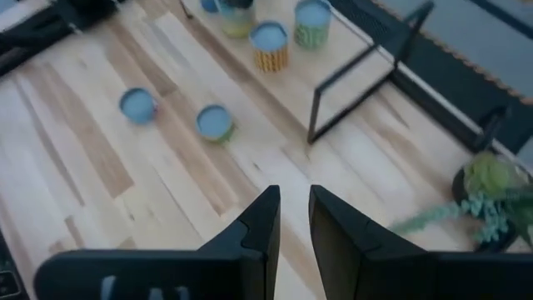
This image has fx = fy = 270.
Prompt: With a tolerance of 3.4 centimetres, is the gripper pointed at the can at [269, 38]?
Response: No

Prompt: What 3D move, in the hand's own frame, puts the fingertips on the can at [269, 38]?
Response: Left: 1.3 centimetres; up: 7.7 centimetres; forward: 38.6 centimetres

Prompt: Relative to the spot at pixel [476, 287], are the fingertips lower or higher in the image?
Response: Higher

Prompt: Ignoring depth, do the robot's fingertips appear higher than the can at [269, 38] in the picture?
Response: No

